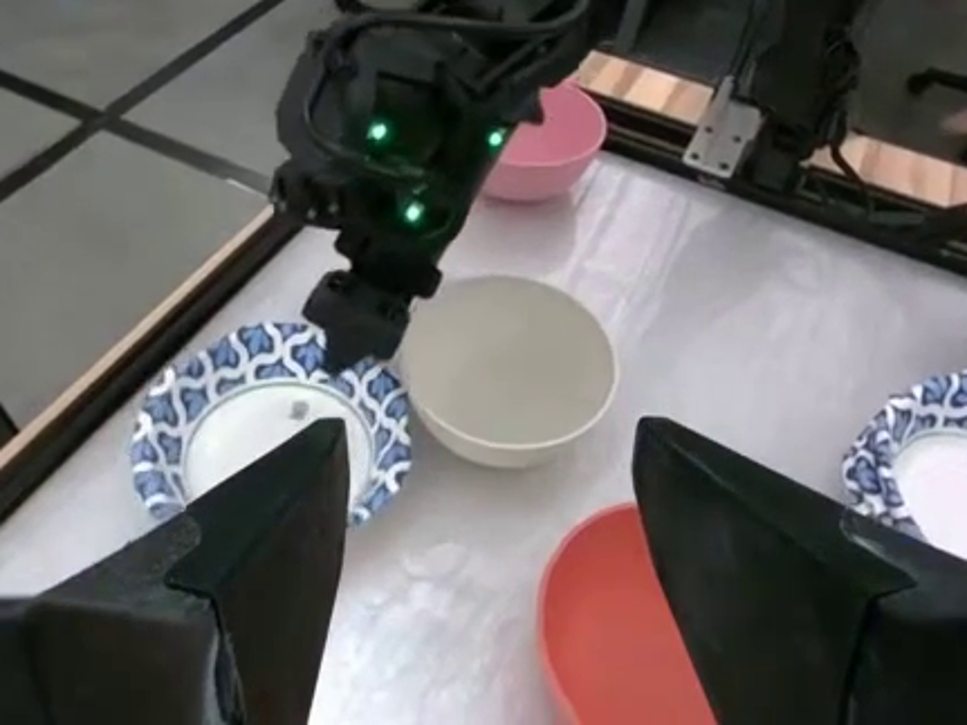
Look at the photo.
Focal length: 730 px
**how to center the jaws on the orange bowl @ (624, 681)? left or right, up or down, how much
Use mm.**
108 right, 287 down

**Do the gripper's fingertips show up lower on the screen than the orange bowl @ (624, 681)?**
no

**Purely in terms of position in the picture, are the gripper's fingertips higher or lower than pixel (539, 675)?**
higher

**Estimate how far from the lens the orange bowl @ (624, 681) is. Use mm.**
427

